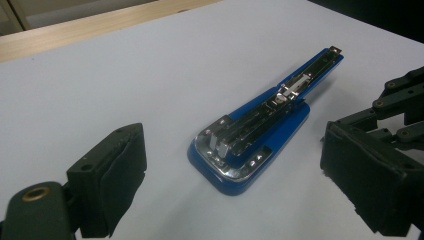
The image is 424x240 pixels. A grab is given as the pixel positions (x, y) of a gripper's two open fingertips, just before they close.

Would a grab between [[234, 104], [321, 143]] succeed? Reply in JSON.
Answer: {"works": true}

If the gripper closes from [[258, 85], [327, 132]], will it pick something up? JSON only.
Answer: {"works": true}

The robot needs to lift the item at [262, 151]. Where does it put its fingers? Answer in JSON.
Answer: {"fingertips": [[262, 94], [312, 129]]}

